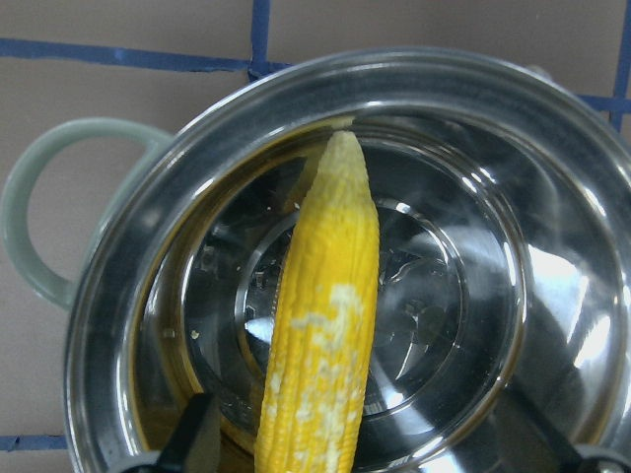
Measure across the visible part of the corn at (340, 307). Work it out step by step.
Real size ≈ 4.7 cm
Endpoints: (278, 298), (374, 313)
Size in the image = √((374 - 278)² + (313 - 298)²) = 97 px
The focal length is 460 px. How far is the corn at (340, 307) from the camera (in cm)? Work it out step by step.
Distance = focal length · real size / size in the image = 460 · 4.7 / 97 = 22.3 cm
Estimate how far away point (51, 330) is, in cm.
28.6
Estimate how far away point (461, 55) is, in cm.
16.0
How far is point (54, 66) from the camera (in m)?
0.264
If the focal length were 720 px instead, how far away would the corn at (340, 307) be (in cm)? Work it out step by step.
Distance = focal length · real size / size in the image = 720 · 4.7 / 97 = 34.9 cm
